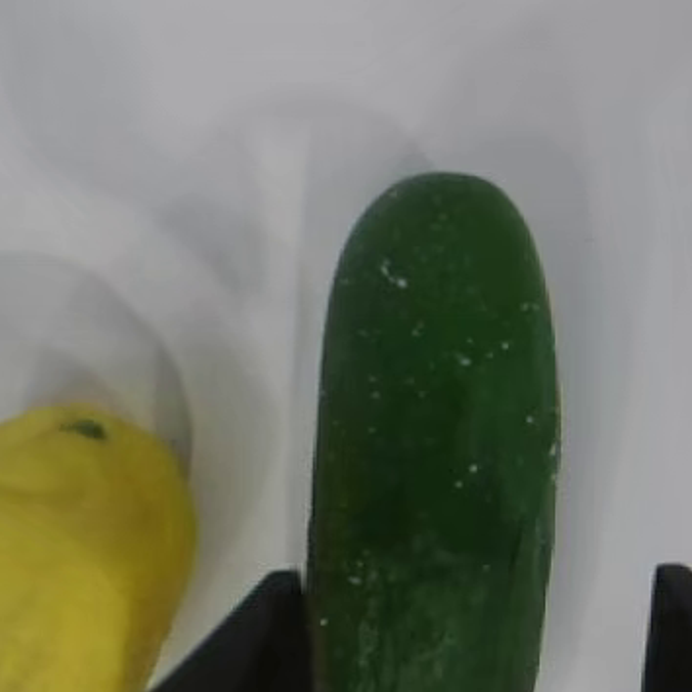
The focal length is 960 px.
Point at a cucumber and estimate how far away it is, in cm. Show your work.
Pixel: (431, 532)
Edge pixels: (310, 550), (548, 570)
Size in the image = sqrt((548 - 310)**2 + (570 - 550)**2) = 239 px
True size ~ 3.9 cm
Depth = focal length * true size / size in the image = 960 * 3.9 / 239 = 15.7 cm
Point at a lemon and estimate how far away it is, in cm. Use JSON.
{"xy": [40, 571], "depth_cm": 14.5}
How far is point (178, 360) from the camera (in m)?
0.181
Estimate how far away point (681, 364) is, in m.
0.188
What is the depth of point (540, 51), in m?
0.173
